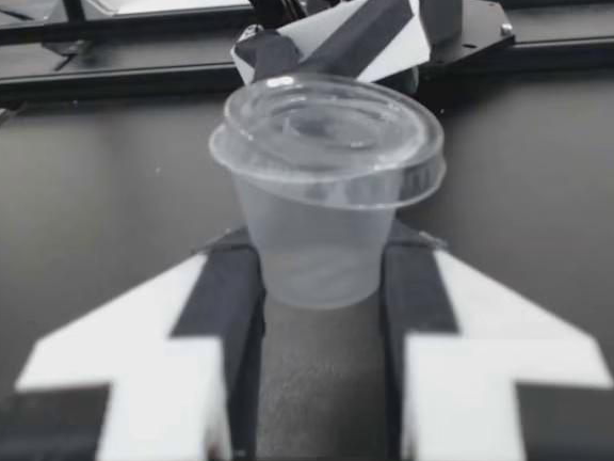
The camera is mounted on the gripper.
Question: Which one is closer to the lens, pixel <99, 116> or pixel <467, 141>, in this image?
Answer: pixel <467, 141>

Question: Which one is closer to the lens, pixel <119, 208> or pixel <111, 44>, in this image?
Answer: pixel <119, 208>

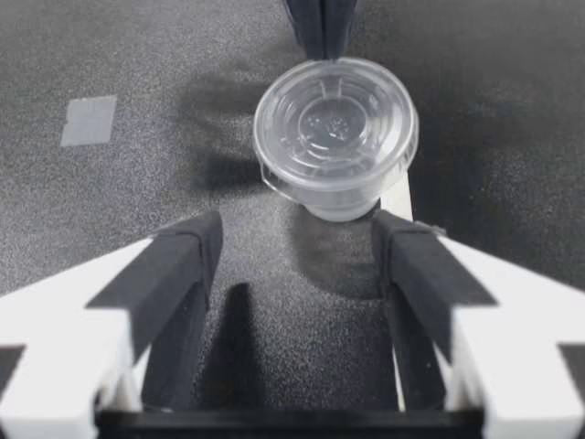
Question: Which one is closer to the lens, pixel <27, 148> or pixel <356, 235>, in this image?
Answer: pixel <356, 235>

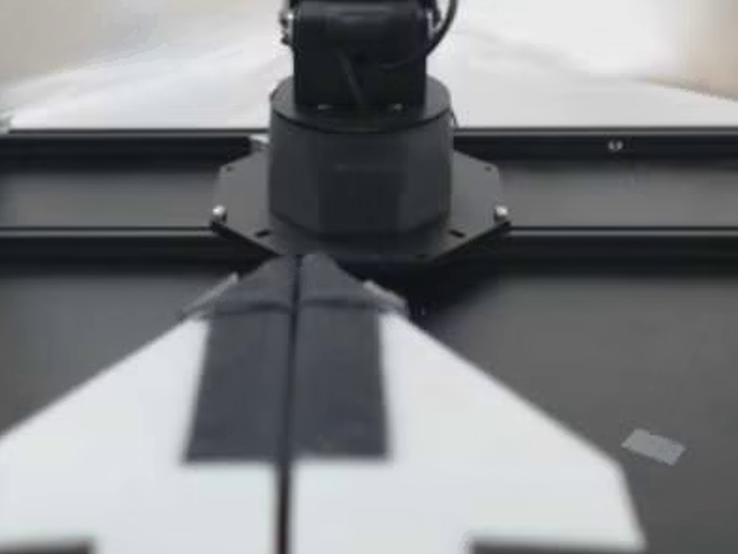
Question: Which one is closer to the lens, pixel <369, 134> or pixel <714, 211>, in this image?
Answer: pixel <369, 134>

